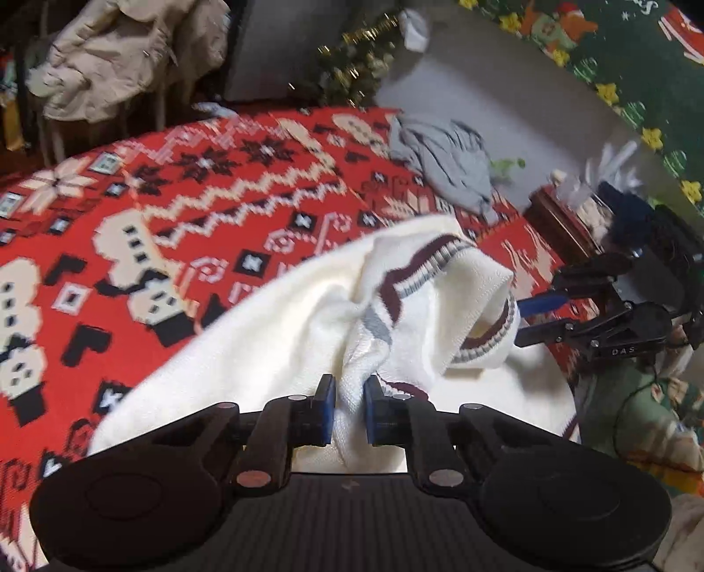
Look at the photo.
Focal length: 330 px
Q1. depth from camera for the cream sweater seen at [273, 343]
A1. 212 millimetres

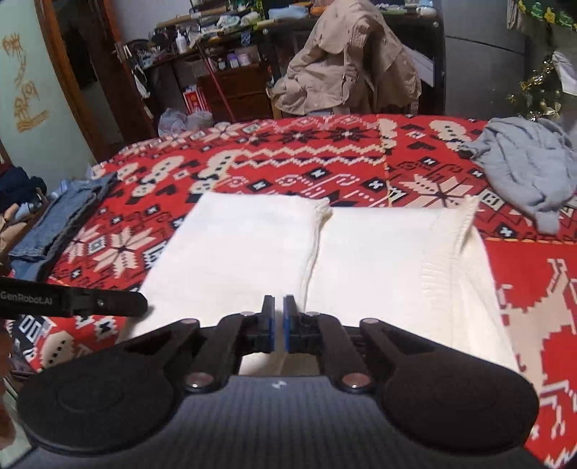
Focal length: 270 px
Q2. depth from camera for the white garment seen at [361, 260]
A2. 192 millimetres

